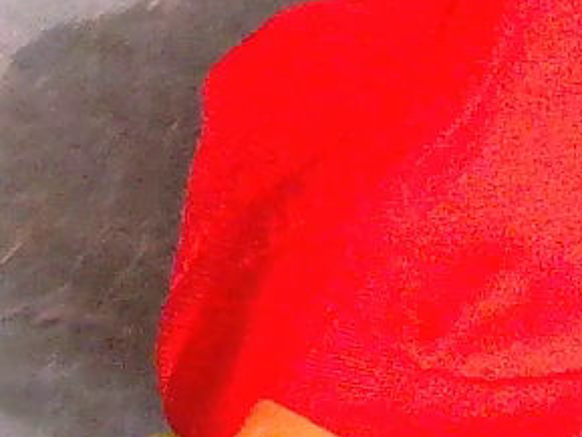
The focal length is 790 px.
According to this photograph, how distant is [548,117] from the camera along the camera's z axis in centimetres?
16.3

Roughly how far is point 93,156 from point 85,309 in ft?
0.102

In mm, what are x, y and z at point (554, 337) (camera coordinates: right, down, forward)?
(54, 24, 173)

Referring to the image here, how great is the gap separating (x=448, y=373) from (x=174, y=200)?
0.065m

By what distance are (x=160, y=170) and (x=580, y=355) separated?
0.096 meters

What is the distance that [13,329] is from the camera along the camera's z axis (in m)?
0.152

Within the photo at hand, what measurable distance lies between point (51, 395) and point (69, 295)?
0.069ft

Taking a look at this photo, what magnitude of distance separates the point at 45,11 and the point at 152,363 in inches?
2.99

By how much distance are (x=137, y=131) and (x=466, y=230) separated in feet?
0.221

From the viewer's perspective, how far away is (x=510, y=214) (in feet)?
0.534

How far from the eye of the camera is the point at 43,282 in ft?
0.502

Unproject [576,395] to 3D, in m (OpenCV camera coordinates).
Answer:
(0.059, 0.037, 0.177)

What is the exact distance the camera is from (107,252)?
159 millimetres

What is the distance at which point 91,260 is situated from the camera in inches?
6.19

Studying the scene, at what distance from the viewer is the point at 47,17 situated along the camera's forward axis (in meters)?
0.143

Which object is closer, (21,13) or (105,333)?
(21,13)

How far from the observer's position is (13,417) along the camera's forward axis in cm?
15.5

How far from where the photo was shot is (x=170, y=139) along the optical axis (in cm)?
16.1

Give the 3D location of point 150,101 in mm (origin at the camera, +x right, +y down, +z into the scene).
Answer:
(-28, -24, 157)
